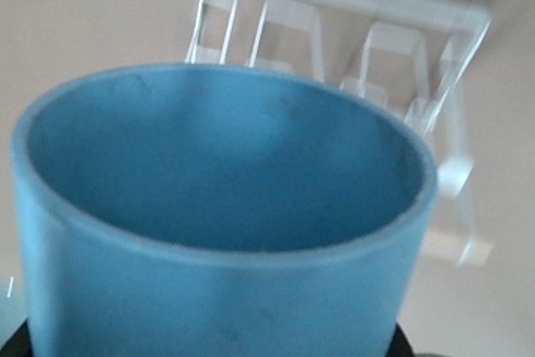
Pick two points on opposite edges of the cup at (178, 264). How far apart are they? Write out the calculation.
Actual size ≈ 7.3 cm
Edge pixels: (24, 264), (414, 264)
Size in pixels = 414 - 24 = 390 px
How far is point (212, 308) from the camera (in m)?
0.09
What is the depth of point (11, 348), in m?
0.12
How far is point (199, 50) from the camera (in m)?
0.52
